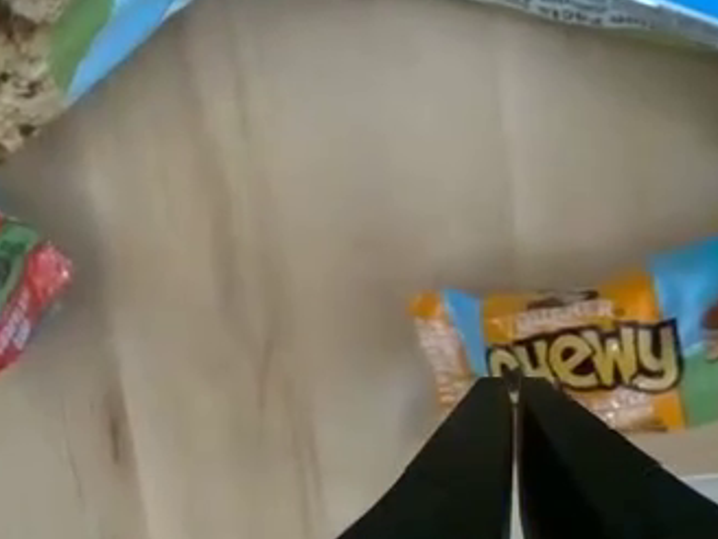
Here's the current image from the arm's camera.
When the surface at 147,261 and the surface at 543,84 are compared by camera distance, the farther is the surface at 147,261.
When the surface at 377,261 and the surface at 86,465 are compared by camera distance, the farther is the surface at 86,465.
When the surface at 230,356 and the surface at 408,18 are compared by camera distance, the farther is the surface at 230,356.
